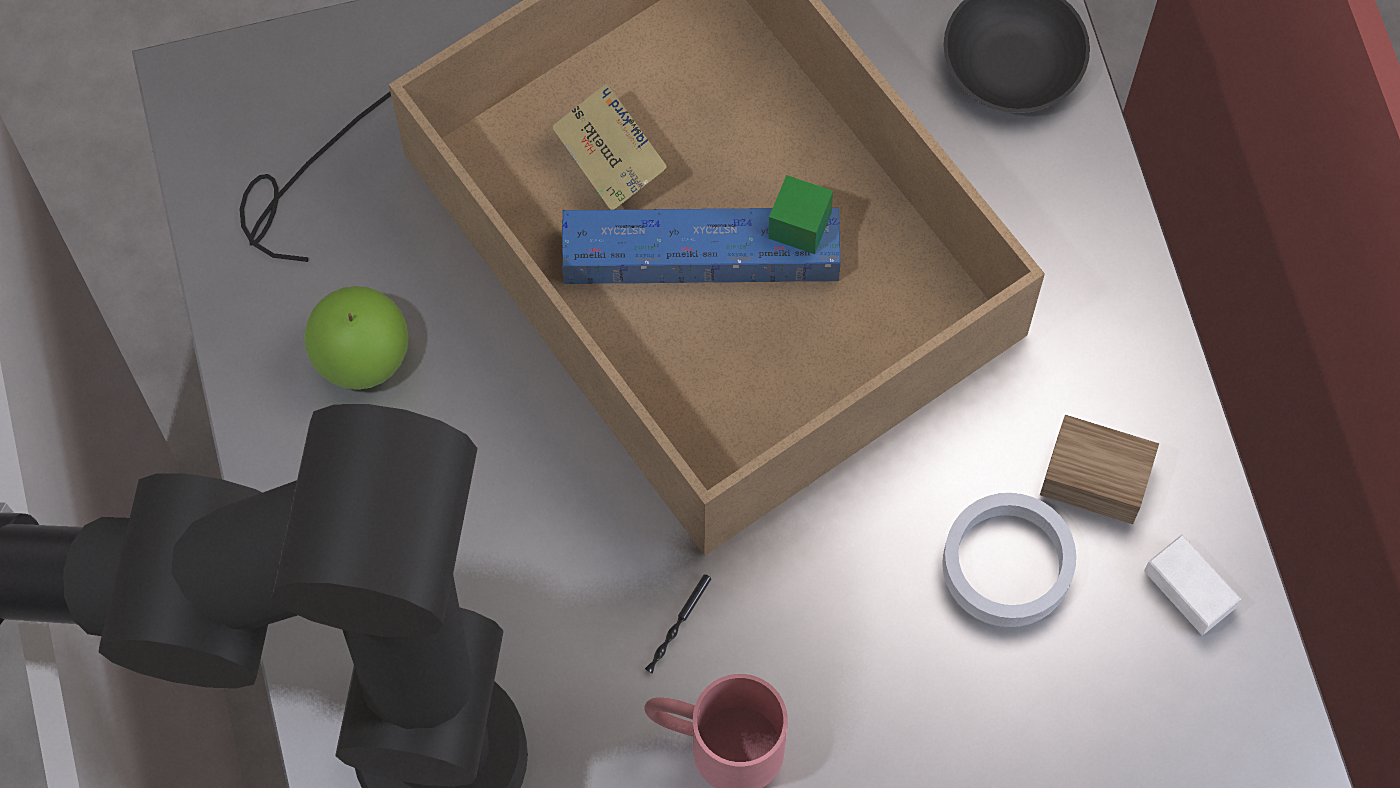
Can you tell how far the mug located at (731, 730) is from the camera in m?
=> 2.10
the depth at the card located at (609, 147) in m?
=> 2.22
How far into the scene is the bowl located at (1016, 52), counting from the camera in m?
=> 2.29
